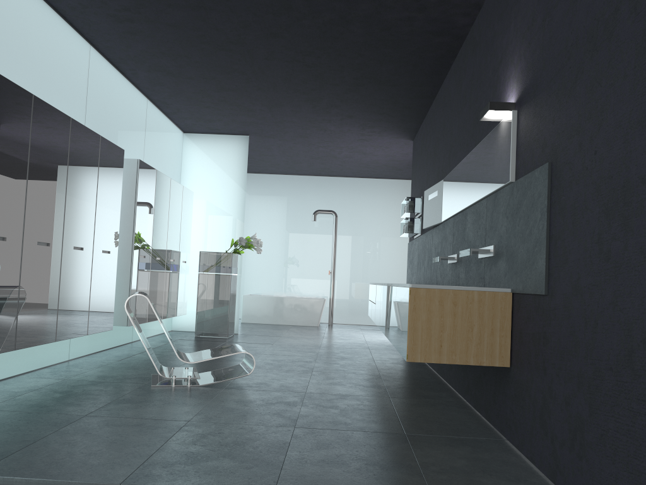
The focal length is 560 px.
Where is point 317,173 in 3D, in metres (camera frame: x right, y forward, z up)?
(-0.14, 14.16, 2.06)

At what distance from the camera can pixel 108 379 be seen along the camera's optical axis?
5526 millimetres

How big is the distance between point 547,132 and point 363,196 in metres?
10.9

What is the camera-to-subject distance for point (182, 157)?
1069 centimetres

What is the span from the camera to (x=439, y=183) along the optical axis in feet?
23.2

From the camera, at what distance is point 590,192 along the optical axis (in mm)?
2832

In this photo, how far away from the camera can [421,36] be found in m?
6.10

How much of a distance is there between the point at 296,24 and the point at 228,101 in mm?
2997

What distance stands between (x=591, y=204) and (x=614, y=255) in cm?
37

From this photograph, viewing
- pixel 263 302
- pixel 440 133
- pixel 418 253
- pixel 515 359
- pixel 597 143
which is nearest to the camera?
pixel 597 143

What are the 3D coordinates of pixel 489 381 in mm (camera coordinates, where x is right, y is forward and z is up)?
(1349, 4521, -1026)

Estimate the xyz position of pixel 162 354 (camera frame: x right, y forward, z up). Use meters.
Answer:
(-2.14, 7.44, -1.33)

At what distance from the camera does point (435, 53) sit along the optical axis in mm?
6546

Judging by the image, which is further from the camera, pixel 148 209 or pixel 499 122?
pixel 148 209

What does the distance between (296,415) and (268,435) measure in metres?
0.63

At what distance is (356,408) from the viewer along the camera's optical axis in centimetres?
477

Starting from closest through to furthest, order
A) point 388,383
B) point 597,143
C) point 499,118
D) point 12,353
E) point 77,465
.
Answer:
point 597,143, point 77,465, point 499,118, point 12,353, point 388,383

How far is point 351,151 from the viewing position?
11.6 m

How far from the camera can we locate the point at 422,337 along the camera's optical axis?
400 cm

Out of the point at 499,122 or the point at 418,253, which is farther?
the point at 418,253

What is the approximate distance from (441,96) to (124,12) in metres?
4.05

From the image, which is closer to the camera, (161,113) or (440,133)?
(440,133)

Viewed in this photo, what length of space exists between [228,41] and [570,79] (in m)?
4.42
